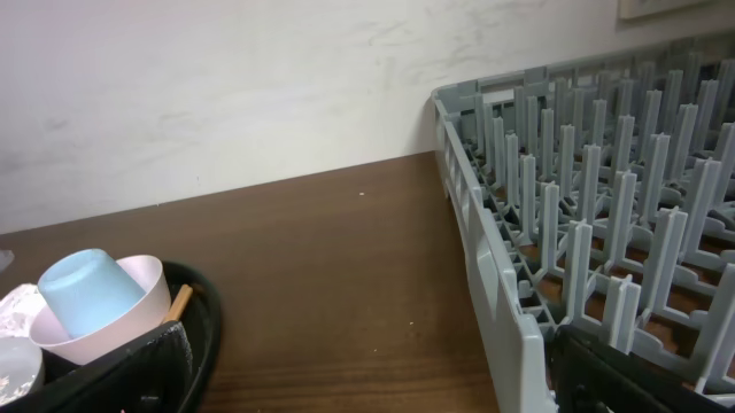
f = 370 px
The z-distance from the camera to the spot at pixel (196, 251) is forty-nine centimetres.
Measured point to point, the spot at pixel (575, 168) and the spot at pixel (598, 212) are seven centimetres apart.
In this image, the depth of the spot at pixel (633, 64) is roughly fifty-one centimetres.
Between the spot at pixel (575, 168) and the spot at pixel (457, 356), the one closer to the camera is the spot at pixel (457, 356).
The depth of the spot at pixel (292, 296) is thirty-eight centimetres.
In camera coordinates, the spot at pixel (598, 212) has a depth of thirty-seven centimetres.
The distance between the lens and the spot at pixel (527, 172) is thirty-four centimetres.
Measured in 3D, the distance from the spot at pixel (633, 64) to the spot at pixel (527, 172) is thirty-three centimetres.
